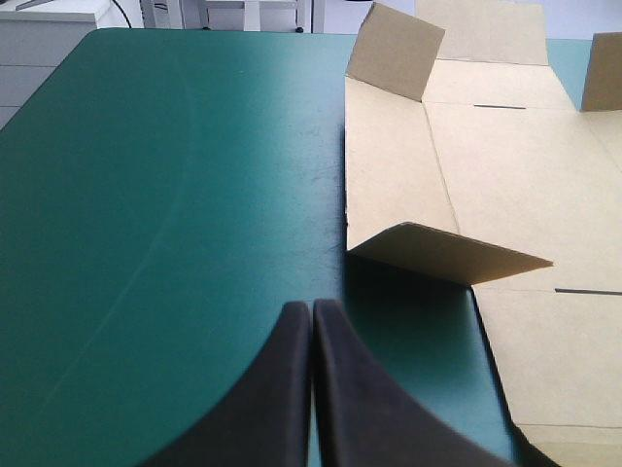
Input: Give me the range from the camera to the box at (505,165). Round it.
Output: 47 centimetres.
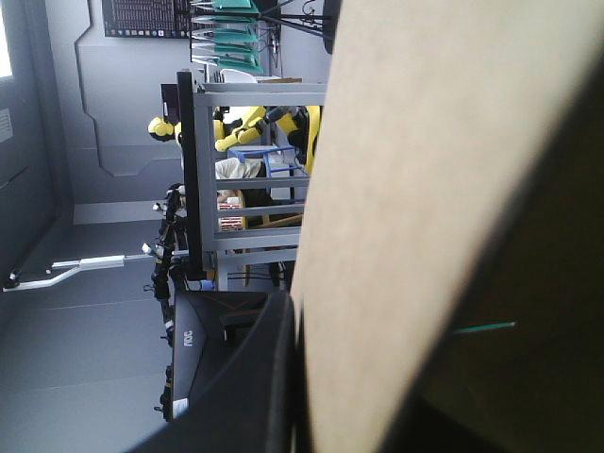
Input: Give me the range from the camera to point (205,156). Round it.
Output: 166 centimetres.
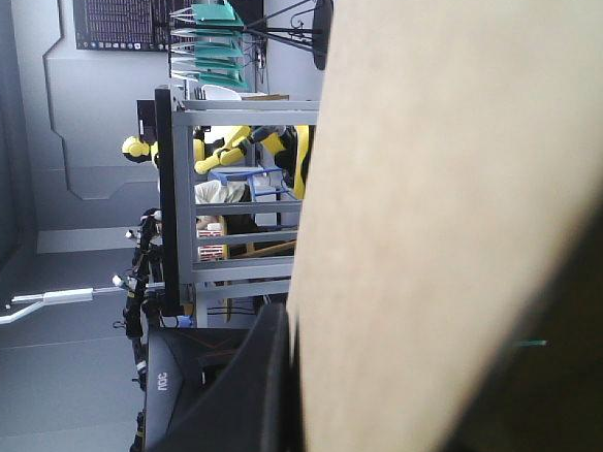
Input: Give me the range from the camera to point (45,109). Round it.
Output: 467 centimetres.
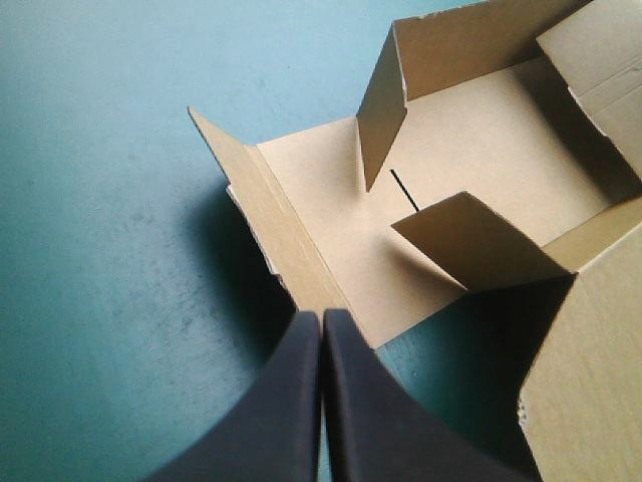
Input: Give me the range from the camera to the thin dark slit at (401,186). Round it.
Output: 44 centimetres.
